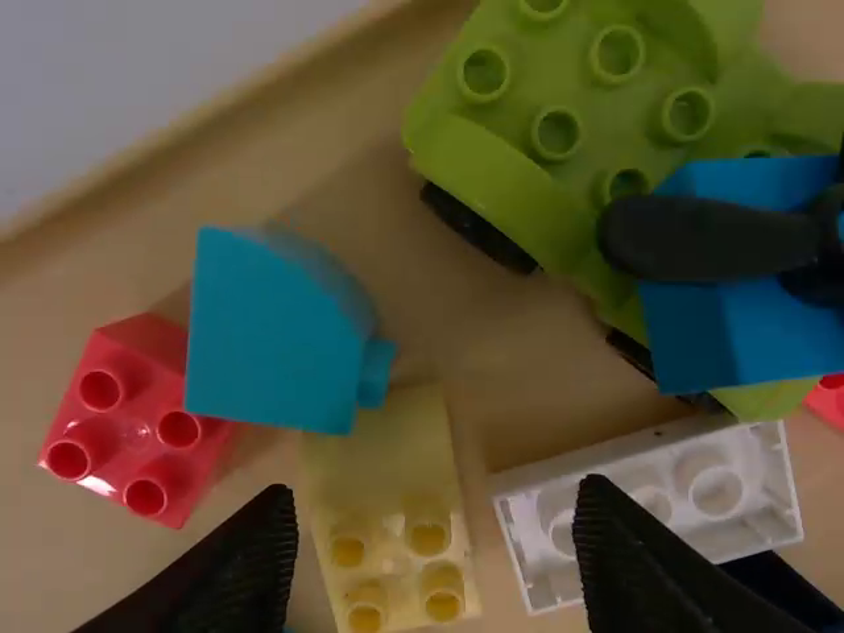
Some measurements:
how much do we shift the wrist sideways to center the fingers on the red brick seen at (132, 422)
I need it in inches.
About 2.4 inches left.

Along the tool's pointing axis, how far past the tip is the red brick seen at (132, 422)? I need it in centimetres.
1.4 centimetres ahead.

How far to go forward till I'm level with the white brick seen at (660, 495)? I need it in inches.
The white brick seen at (660, 495): 0.7 inches.

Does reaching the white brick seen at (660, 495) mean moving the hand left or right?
Right, no doubt.

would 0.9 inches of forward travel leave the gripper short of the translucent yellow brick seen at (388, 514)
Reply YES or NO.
NO

